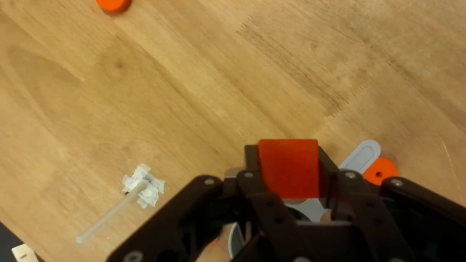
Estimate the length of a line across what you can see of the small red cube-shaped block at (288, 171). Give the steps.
Physical size ≈ 3.3 cm
Edge pixels: (288, 139), (288, 199)
Apparent size = 199 - 139 = 60 px
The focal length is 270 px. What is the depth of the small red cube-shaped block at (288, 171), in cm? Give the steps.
Depth = focal length × physical size / apparent size = 270 × 3.3 / 60 = 14.8 cm
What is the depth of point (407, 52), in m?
0.260
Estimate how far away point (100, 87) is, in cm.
30.3
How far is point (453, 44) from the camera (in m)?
0.254
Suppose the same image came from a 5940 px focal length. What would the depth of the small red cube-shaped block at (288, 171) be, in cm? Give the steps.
Depth = focal length × physical size / apparent size = 5940 × 3.3 / 60 = 326.7 cm
